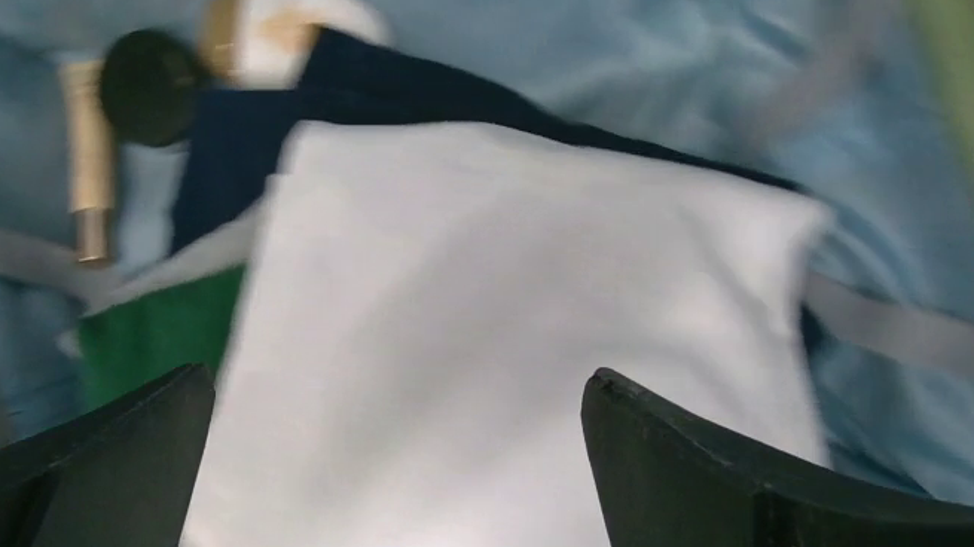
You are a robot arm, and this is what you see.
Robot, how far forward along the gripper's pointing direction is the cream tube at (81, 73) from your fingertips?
0.263 m.
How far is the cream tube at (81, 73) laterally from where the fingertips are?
Left: 0.186 m.
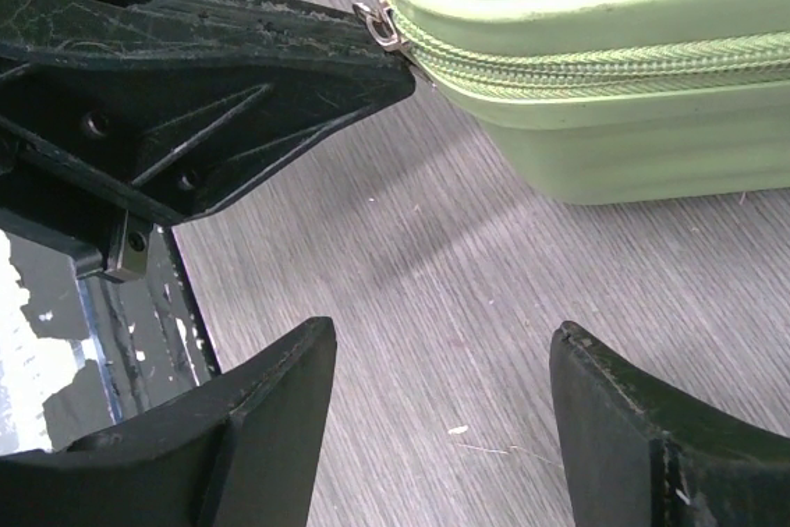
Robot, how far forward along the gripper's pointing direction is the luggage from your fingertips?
0.015 m.
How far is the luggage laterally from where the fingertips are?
Right: 0.048 m.
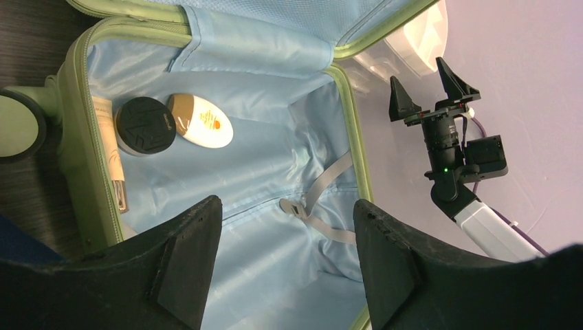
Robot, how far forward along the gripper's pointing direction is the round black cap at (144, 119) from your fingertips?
0.163 m.
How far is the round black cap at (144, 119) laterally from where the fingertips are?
Left: 0.156 m.
